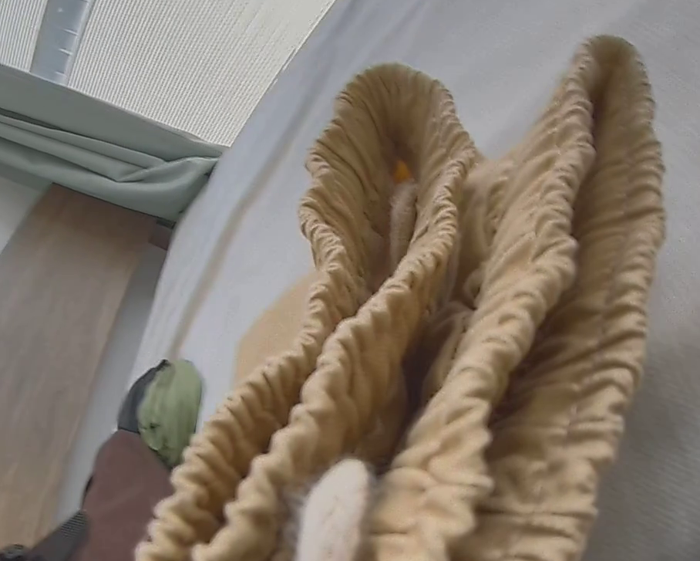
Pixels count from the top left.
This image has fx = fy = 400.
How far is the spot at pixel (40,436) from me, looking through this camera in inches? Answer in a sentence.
It's roughly 27.5 in from the lens.
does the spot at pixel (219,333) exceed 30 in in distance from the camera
Nope.
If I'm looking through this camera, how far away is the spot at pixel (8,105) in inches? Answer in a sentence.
I'd say 35.7 in.
